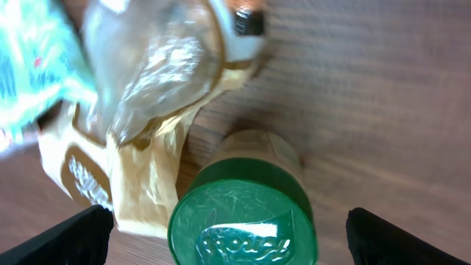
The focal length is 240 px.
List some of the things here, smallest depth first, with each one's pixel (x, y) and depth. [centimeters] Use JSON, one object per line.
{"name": "bottle with green cap", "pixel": [249, 205], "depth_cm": 9.4}
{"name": "beige plastic bag", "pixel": [135, 179], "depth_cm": 14.3}
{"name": "light blue plastic bag", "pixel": [43, 63], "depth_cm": 16.2}

